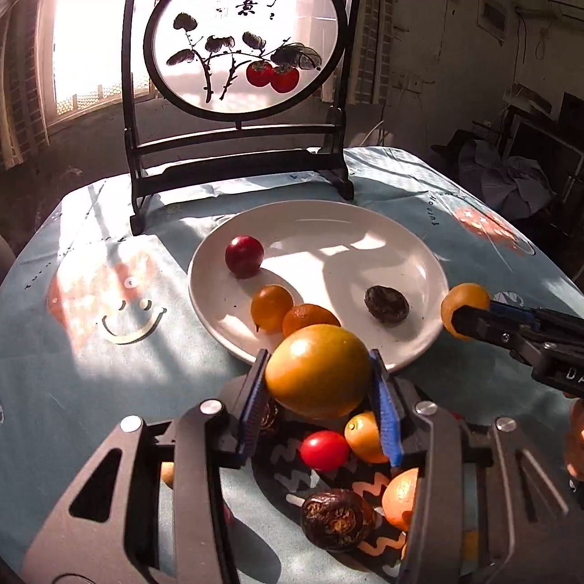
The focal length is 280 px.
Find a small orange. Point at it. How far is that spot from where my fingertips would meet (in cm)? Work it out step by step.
Where the fingertips would meet: at (317, 357), depth ≈ 13.1 cm
Small orange: at (303, 315), depth ≈ 19.5 cm
Ahead = object depth − fingertip depth = 19.5 − 13.1 = 6.4 cm
Right of the fingertips ≈ -1.0 cm
Down from the fingertips ≈ -1.3 cm
Total distance = √(ahead² + right² + down²) = √(6.4² + (-1.0)² + (-1.3)²) = 6.6 cm
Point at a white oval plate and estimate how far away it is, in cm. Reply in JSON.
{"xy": [326, 252], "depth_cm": 32.5}
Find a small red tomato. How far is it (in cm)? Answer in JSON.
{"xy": [323, 451], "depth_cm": 15.2}
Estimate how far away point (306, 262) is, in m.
0.308
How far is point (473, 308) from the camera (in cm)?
15.2
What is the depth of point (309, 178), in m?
0.506
